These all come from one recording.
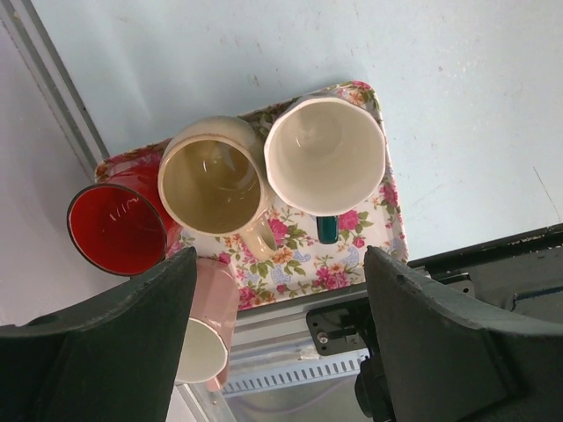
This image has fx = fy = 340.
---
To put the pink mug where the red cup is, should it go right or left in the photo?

left

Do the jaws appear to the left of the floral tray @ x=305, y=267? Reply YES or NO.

YES

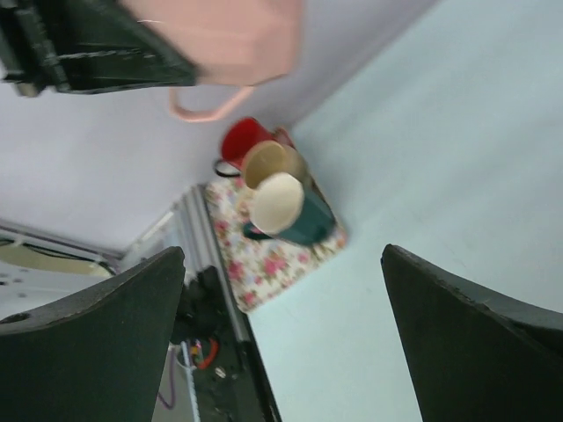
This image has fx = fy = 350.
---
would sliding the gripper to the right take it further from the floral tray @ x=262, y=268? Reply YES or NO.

YES

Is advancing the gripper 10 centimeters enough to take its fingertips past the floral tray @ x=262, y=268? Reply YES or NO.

NO

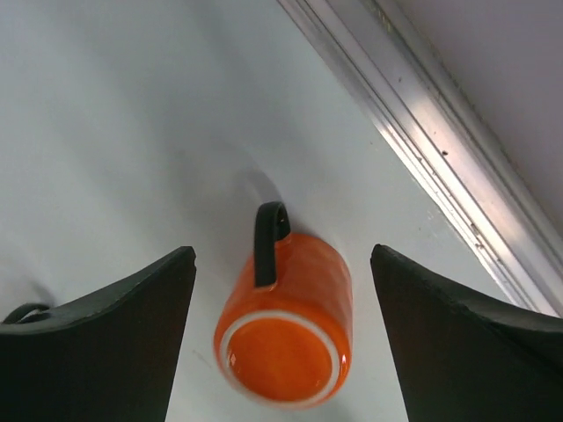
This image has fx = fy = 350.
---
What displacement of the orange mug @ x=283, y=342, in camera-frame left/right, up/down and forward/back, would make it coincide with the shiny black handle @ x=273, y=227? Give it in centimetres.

0.6 left / 6.3 up / 1.7 forward

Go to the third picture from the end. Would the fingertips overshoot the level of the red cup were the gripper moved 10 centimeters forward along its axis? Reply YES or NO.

NO

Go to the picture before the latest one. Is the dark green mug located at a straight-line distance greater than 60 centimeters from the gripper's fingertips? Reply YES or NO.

NO

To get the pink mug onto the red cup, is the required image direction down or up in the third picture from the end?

up

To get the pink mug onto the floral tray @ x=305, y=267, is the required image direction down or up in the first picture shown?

up

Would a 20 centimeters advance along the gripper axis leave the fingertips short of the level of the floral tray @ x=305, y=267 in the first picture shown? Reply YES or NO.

NO

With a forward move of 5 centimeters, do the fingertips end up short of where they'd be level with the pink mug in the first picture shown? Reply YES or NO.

NO

